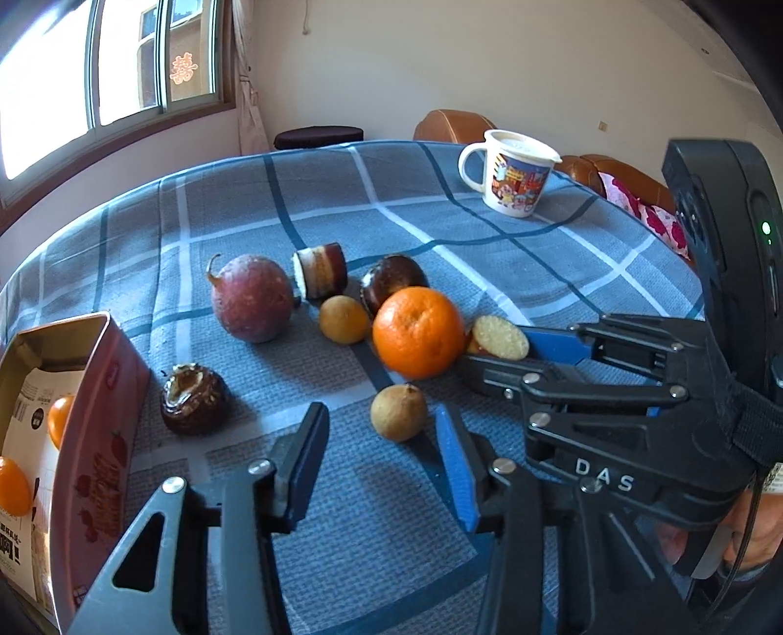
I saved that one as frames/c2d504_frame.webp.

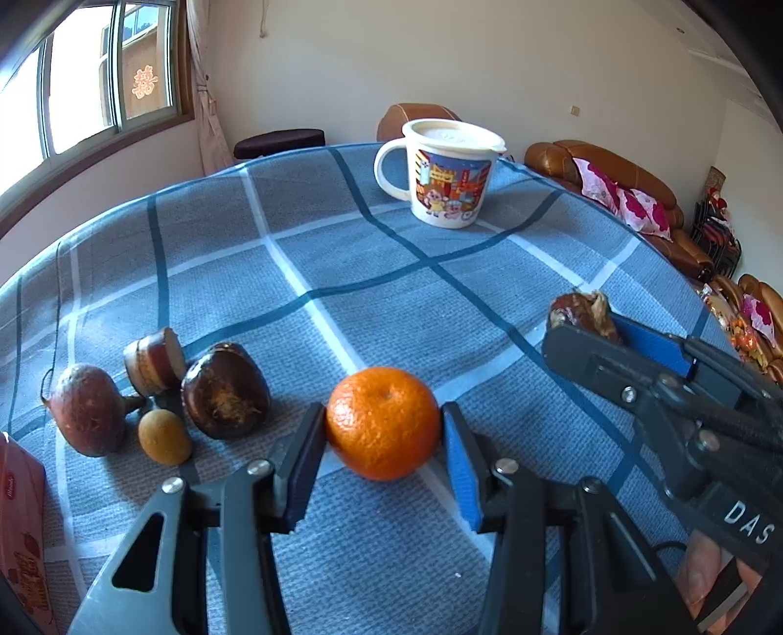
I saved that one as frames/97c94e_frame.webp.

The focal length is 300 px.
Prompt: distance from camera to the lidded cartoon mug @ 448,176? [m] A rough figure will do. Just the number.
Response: 0.23

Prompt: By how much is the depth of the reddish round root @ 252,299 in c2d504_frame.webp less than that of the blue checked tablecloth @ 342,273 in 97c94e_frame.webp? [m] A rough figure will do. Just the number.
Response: 0.08

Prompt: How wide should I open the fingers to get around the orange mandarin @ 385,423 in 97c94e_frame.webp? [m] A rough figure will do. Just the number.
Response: 0.04

